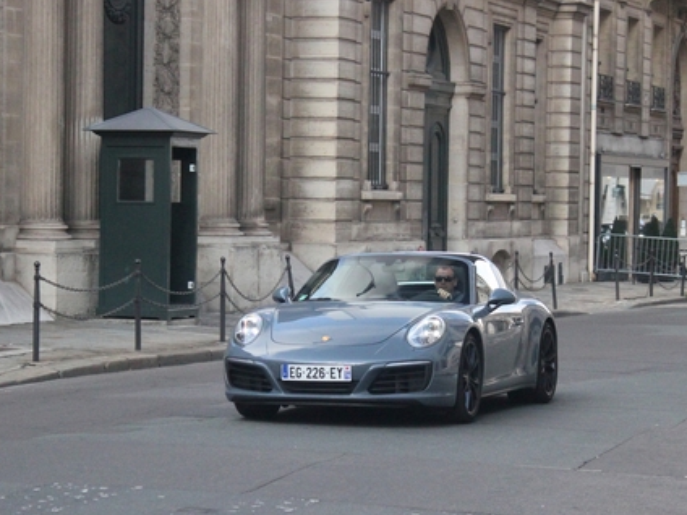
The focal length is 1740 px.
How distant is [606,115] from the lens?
45.2 m

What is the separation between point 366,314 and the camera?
13.1 meters

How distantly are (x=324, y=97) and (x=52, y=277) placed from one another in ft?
28.2

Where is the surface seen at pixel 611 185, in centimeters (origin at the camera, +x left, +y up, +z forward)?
(-696, 187, 4537)

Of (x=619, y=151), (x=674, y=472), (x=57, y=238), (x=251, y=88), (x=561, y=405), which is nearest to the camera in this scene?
(x=674, y=472)

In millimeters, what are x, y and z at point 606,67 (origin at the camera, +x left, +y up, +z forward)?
(-6766, 4894, 44954)

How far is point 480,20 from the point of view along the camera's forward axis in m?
37.0

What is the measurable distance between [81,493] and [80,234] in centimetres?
1506

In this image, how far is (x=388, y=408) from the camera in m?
13.9

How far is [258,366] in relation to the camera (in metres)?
12.7

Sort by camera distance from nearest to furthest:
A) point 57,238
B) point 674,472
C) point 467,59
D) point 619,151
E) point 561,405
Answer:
1. point 674,472
2. point 561,405
3. point 57,238
4. point 467,59
5. point 619,151

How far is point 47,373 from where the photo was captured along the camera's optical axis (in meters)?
17.1

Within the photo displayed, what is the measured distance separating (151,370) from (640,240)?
2815 cm

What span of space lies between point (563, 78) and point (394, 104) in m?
9.91

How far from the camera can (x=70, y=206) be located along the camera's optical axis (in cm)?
2450

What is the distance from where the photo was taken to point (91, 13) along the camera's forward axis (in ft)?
80.5

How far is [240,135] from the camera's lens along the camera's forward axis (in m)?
28.3

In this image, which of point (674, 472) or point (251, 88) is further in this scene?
point (251, 88)

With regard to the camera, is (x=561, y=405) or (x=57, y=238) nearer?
(x=561, y=405)

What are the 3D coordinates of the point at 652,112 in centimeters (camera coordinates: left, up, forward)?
(-852, 400, 4828)

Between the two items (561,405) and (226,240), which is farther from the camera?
(226,240)

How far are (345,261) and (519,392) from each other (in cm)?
222

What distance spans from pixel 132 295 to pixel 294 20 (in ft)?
27.4
